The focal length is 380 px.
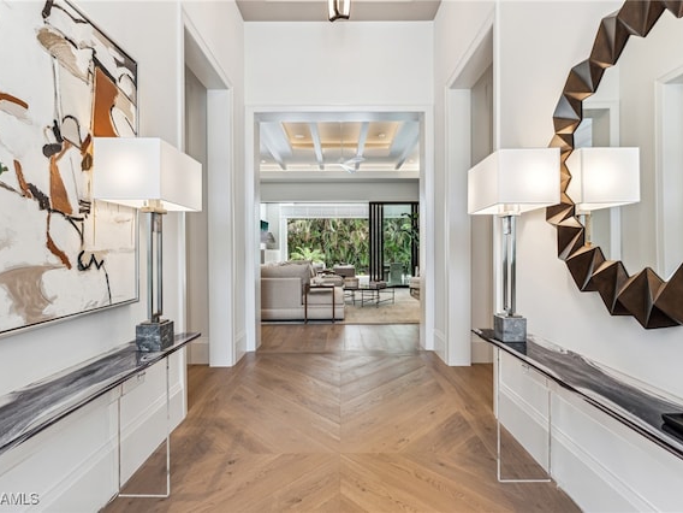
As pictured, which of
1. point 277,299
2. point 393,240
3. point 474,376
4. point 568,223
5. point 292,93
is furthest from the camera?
point 393,240

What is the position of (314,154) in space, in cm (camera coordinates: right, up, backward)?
(-63, 234, -886)

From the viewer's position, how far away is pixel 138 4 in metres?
2.08

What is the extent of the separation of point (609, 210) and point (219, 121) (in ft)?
11.1

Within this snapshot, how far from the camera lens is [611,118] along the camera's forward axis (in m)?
1.49

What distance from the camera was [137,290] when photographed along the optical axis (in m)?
2.02

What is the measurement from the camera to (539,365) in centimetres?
157

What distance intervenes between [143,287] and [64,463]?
35.4 inches

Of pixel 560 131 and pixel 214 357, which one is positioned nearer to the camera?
pixel 560 131

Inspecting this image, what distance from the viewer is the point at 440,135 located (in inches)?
158

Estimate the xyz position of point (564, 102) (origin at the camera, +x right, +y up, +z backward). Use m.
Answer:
(1.03, 0.71, -1.78)

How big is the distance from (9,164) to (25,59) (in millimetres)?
378

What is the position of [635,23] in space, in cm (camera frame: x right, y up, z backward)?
(105, 83, -137)

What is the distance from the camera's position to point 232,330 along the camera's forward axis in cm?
381

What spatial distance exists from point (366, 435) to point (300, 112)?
134 inches

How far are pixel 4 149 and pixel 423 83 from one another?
4008 millimetres

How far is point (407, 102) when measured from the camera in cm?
432

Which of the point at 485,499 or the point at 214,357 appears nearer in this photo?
the point at 485,499

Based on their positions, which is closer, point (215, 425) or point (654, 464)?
point (654, 464)

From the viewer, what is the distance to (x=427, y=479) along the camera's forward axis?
6.28 ft

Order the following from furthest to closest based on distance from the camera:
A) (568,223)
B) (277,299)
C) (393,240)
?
(393,240) > (277,299) > (568,223)

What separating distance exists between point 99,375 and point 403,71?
4138mm

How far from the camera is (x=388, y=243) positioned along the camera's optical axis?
36.5 feet
